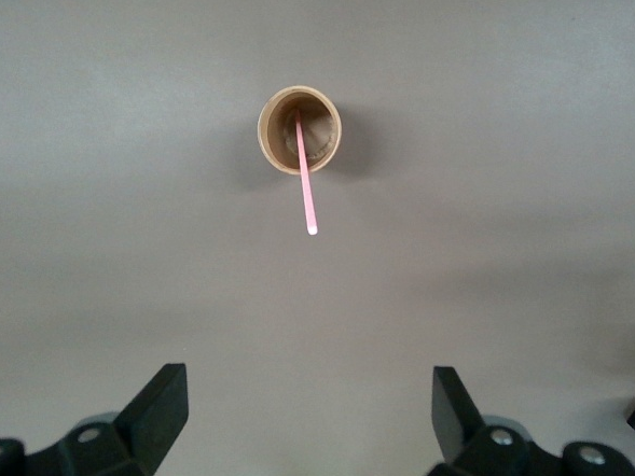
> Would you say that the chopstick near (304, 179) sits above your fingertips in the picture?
yes
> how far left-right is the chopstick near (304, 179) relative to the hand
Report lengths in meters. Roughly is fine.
left: 0.02 metres
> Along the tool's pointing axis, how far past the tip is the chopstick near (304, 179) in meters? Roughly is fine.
0.23 metres
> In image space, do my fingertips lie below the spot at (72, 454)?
no
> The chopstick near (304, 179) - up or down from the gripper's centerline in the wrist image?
up
